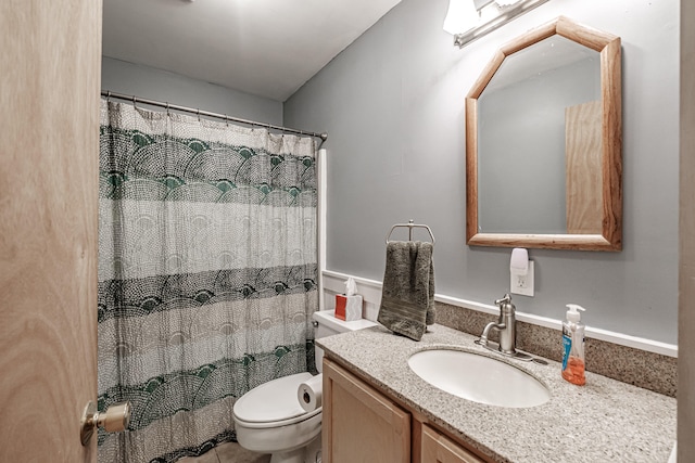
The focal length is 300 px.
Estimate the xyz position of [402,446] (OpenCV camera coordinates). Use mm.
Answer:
(140, 548, 770)

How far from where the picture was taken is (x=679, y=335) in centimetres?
25

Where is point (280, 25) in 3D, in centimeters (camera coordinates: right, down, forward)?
(-37, -115, 169)

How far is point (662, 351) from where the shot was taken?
30.0 inches

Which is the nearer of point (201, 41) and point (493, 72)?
point (493, 72)

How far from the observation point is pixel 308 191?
2104mm

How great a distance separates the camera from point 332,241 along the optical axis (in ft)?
6.73

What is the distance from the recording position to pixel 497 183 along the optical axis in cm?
114

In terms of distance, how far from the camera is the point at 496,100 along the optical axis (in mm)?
1135

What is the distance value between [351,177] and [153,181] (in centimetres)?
107

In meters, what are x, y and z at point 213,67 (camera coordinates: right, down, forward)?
(-0.94, -1.15, 2.12)

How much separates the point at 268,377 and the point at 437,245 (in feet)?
4.53

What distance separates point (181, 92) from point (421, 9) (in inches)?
69.3

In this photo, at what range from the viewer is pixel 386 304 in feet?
4.22

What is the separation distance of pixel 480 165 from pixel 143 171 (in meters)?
1.61

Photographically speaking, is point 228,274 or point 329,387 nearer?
point 329,387

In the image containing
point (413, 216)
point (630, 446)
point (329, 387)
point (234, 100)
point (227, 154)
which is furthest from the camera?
point (234, 100)

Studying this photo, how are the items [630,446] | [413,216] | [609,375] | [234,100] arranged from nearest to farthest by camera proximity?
[630,446] < [609,375] < [413,216] < [234,100]

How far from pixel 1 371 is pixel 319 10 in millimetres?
1812

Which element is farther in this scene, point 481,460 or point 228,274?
point 228,274

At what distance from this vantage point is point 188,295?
65.5 inches

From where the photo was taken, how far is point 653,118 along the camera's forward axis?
2.63 feet

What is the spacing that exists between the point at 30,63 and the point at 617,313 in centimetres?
132
